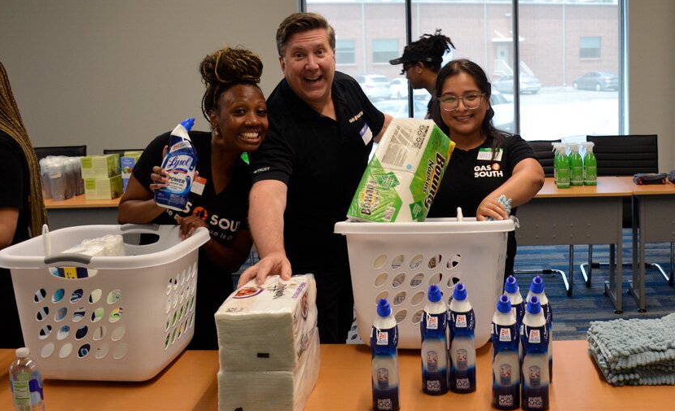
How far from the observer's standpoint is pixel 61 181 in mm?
4701

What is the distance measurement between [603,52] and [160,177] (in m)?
6.75

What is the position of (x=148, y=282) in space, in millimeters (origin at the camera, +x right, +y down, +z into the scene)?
(-405, 166, 1515)

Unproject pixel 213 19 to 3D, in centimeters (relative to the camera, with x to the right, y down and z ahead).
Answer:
(-125, -189, 720)

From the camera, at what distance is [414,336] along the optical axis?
64.5 inches

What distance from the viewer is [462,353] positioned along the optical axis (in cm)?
144

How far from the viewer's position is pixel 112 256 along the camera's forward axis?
5.10 ft

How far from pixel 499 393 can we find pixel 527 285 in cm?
384

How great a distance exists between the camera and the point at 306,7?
24.6 feet

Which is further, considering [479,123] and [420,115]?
[420,115]

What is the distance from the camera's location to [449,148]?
5.82 ft

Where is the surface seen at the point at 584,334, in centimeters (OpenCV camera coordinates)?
(144, 75, 411)

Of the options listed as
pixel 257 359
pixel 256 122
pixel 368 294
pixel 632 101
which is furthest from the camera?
pixel 632 101

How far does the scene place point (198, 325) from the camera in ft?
6.85

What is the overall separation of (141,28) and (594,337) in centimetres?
658

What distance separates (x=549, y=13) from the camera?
7418 millimetres

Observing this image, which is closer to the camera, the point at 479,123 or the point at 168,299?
the point at 168,299

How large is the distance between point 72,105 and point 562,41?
5.19 m

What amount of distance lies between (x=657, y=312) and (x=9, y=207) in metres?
3.85

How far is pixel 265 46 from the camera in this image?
716cm

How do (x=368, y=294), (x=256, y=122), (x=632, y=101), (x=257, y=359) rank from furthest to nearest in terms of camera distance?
(x=632, y=101) > (x=256, y=122) > (x=368, y=294) > (x=257, y=359)

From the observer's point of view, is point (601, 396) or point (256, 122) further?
point (256, 122)

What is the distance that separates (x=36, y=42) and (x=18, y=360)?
6675 mm
